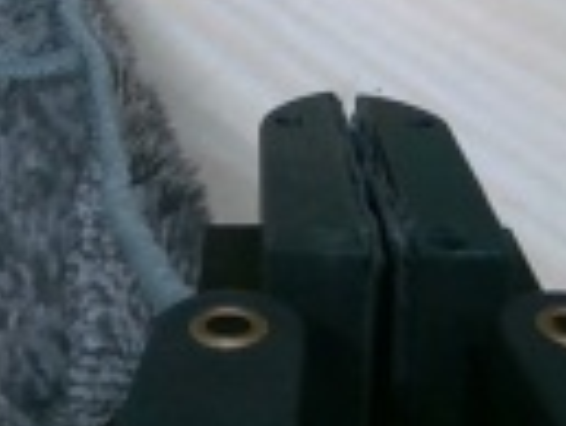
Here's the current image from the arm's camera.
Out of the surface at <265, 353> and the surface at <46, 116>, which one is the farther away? the surface at <46, 116>
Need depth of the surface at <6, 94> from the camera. 19.5 cm
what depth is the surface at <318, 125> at 11.7 cm
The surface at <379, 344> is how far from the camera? 8.7 cm
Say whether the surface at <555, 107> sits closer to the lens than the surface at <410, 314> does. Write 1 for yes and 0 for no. 0
